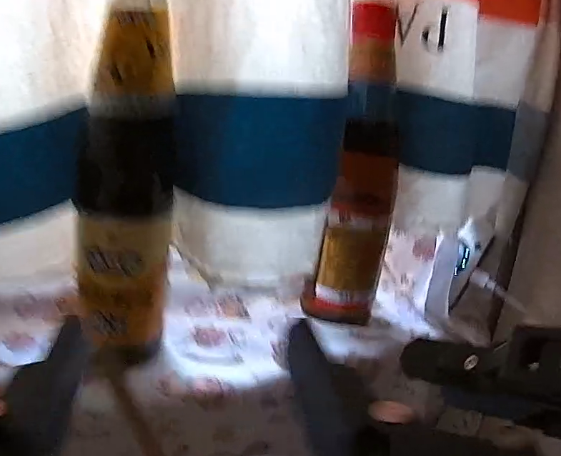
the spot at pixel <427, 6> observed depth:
30 centimeters
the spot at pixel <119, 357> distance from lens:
25 centimeters
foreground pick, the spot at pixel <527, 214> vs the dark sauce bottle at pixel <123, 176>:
the dark sauce bottle at pixel <123, 176>
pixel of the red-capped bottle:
<356, 176>
